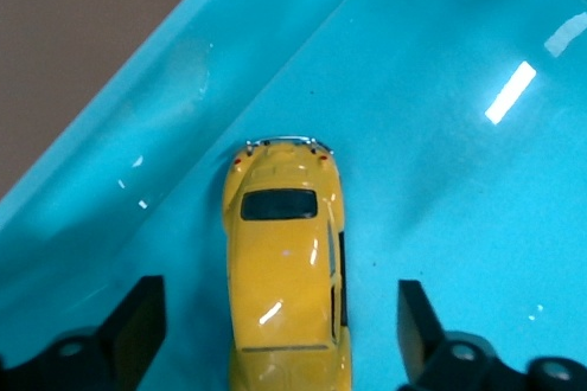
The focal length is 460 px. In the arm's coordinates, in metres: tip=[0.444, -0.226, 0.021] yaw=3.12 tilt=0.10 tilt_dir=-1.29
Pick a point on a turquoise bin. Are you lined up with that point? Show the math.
Turquoise bin: pixel (502, 222)
Spot straight below the gripper: (284, 295)
Error right in the picture ~ 0.089 m
Error up in the picture ~ 0.019 m
Picture right, in the arm's axes = (cos(yaw), sin(yaw)) = (cos(3.12), sin(3.12)) = (-1.000, 0.022)
Picture up, in the arm's axes = (-sin(yaw), cos(yaw)) = (-0.022, -1.000)
Move = error right * picture right + error up * picture up = 0.089 * (-1.000, 0.022) + 0.019 * (-0.022, -1.000) = (-0.089, -0.017) m
Target = tip + move = (0.444, -0.226) + (-0.089, -0.017) = (0.355, -0.243) m
Distance to move = sqrt((-0.089)**2 + (-0.017)**2) = 0.091 m
Lined up (within 0.02 m)? 0.091 >= 0.02, so no
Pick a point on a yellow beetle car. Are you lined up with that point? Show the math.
Yellow beetle car: pixel (286, 245)
Spot straight below the gripper: (284, 295)
Error right in the picture ~ 0.002 m
Error up in the picture ~ 0.021 m
Picture right, in the arm's axes = (cos(yaw), sin(yaw)) = (cos(3.12), sin(3.12)) = (-1.000, 0.022)
Picture up, in the arm's axes = (-sin(yaw), cos(yaw)) = (-0.022, -1.000)
Move = error right * picture right + error up * picture up = 0.002 * (-1.000, 0.022) + 0.021 * (-0.022, -1.000) = (-0.002, -0.021) m
Target = tip + move = (0.444, -0.226) + (-0.002, -0.021) = (0.442, -0.247) m
Distance to move = sqrt((-0.002)**2 + (-0.021)**2) = 0.021 m
Lined up (within 0.02 m)? 0.021 >= 0.02, so no
